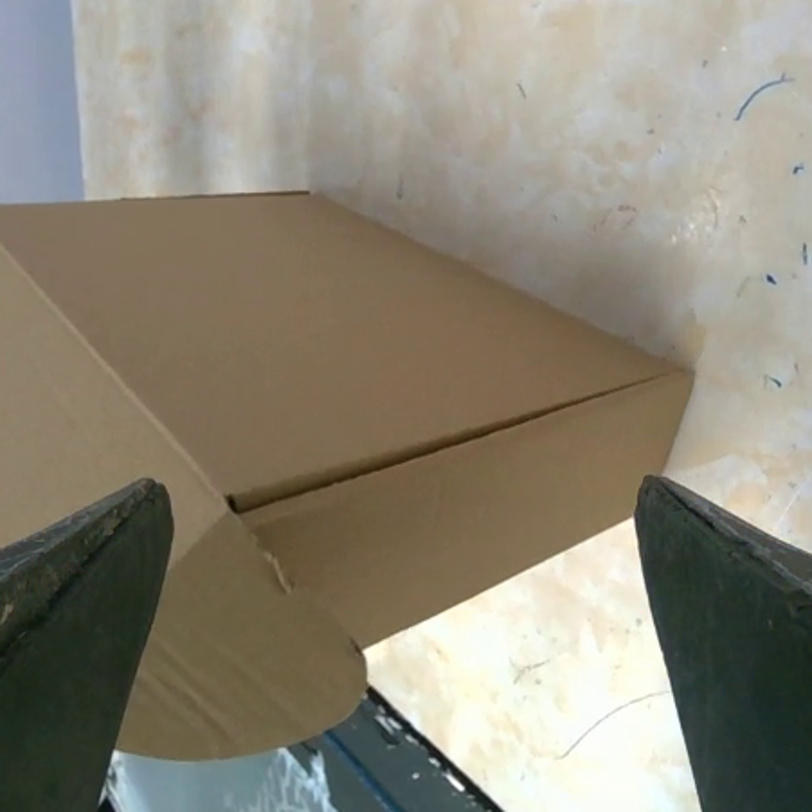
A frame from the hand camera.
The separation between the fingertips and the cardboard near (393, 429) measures 0.064 metres.
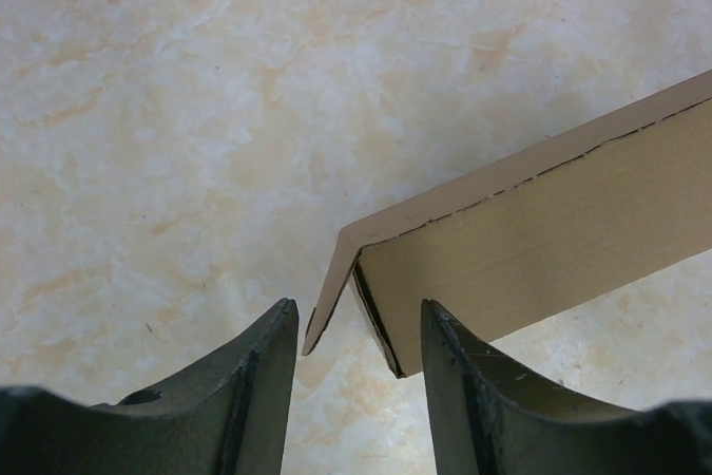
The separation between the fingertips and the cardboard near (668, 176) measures 0.147 metres.
